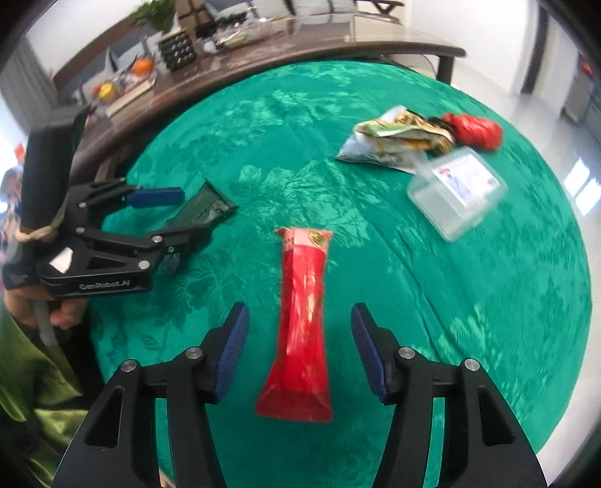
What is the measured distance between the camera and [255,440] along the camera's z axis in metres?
0.12

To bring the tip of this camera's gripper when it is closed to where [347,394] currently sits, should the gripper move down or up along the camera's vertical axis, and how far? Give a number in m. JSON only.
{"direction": "down", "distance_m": 0.056}

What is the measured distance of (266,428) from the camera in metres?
0.12

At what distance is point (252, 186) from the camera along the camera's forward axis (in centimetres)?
21.4

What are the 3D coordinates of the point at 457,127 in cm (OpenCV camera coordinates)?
(18.5, -14.0, 19.3)

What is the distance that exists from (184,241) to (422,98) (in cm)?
38.1

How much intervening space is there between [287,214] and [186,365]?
14.6 centimetres

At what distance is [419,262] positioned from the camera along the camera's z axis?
0.509ft

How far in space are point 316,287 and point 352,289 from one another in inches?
1.40

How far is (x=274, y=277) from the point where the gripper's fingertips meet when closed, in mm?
46

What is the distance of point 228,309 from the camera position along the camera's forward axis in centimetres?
16.1

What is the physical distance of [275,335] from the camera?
0.15 metres

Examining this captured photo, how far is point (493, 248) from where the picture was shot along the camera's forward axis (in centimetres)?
15.0

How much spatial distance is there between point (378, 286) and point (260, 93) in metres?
0.34

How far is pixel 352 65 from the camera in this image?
0.34 meters

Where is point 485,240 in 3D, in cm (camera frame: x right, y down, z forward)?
(16.4, -0.7, 15.5)

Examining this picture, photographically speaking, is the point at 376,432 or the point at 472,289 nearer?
the point at 376,432

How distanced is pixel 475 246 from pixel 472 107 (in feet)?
0.98

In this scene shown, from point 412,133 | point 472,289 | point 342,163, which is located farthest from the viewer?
point 342,163

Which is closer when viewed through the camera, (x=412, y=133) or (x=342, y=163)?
(x=412, y=133)

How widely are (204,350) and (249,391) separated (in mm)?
80

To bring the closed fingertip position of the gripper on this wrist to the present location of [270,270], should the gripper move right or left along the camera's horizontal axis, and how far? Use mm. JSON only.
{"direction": "left", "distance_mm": 21}

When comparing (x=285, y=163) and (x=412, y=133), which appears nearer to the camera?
(x=412, y=133)

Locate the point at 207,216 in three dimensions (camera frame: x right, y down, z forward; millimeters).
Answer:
(-79, -28, 193)

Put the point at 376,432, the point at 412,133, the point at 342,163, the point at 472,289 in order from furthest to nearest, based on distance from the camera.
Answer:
the point at 342,163, the point at 412,133, the point at 472,289, the point at 376,432

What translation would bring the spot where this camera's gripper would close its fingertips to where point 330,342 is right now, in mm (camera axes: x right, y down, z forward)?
(20, 25, 12)

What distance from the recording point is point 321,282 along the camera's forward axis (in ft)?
0.46
